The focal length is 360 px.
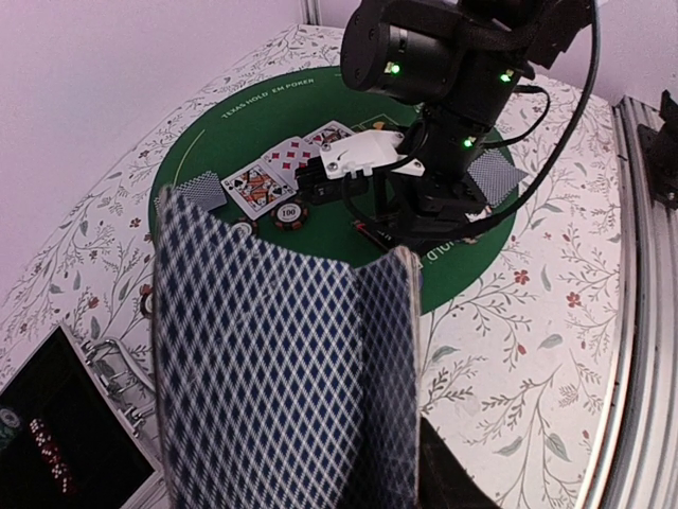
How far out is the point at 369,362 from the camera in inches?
3.23

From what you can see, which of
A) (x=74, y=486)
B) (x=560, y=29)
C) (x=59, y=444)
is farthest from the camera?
(x=59, y=444)

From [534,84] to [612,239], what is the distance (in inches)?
13.55

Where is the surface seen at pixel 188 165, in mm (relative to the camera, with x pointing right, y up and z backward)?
(-205, 116, -462)

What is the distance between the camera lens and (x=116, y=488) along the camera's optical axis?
221 millimetres

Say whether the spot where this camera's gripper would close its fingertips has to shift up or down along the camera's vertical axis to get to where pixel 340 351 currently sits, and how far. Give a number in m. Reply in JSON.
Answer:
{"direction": "up", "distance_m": 0.029}

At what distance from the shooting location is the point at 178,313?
0.05 metres

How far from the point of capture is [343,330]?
82mm

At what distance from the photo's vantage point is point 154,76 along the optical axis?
48.8cm

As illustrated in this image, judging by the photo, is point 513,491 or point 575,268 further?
point 575,268

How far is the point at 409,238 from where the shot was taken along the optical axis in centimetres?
30.7

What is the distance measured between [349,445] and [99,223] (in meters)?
0.48

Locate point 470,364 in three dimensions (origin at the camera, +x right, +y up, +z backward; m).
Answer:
(0.118, -0.100, -0.291)

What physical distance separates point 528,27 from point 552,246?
0.26 meters

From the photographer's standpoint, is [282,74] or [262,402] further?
[282,74]

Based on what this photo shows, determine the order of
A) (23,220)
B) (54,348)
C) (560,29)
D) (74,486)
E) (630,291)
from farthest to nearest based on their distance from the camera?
(23,220), (630,291), (54,348), (74,486), (560,29)

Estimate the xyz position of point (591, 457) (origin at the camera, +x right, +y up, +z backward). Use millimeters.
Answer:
(225, -183, -227)

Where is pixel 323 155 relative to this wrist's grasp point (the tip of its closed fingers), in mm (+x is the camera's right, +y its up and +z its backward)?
(-10, 123, -170)

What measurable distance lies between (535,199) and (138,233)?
48.7 centimetres

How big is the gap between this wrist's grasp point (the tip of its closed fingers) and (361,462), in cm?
2.0

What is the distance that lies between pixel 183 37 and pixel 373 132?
44.6 centimetres

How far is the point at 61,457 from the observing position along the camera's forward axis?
0.780ft

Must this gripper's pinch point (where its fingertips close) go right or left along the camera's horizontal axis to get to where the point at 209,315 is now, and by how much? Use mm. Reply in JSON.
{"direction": "left", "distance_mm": 22}

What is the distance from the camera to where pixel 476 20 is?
0.582 feet

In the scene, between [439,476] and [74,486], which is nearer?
[439,476]

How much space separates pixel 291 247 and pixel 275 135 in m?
0.19

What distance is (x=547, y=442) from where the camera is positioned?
24.2 centimetres
